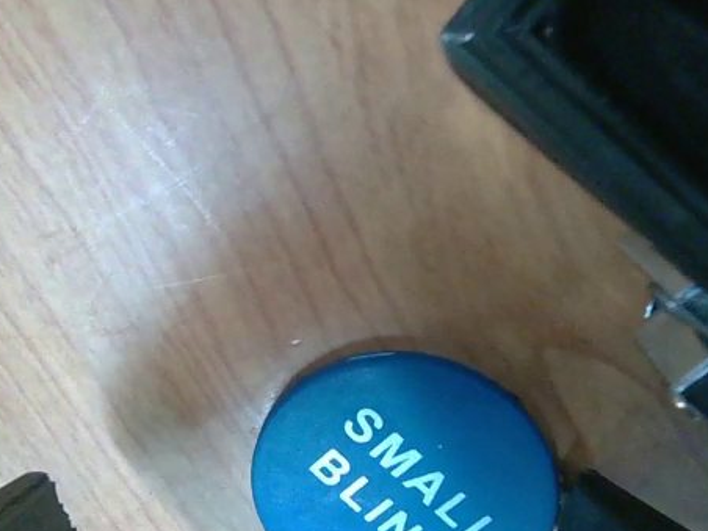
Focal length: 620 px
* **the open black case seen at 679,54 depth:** 45 mm
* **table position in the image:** 36,148
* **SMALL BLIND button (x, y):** 404,480
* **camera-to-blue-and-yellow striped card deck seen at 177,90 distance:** no blue-and-yellow striped card deck visible
